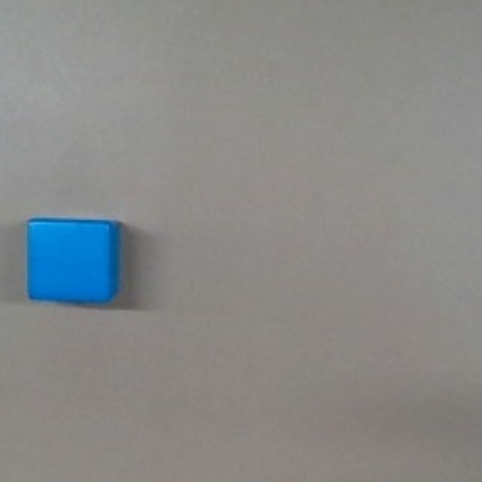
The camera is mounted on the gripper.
What width must the gripper clear to close on the blue block @ <72, 250> (centimeters)?
Answer:
about 5.4 cm
Need depth of the blue block @ <72, 250> from the camera. In centimeters, please.
Answer:
about 47.4 cm
